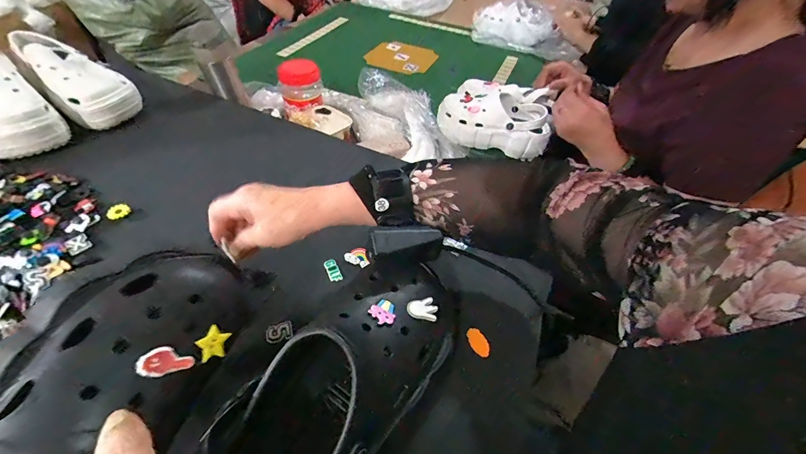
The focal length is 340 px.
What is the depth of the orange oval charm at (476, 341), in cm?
35.6
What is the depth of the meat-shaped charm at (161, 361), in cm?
23.0
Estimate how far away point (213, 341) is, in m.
0.254
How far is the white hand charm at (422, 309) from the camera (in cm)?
30.0
